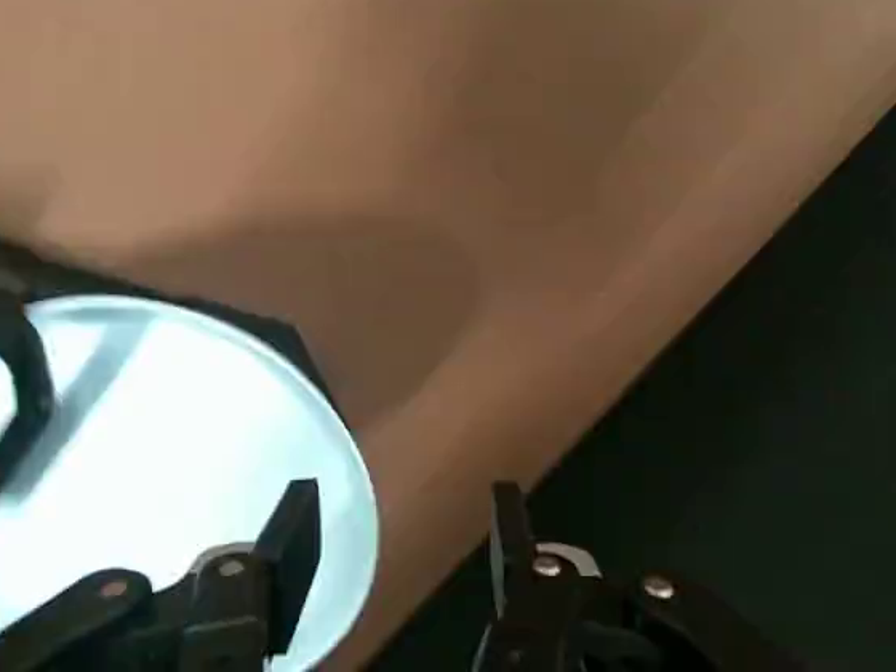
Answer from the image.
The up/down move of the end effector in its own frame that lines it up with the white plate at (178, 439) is 2.4 cm down.
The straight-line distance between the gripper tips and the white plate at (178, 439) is 15.9 cm.
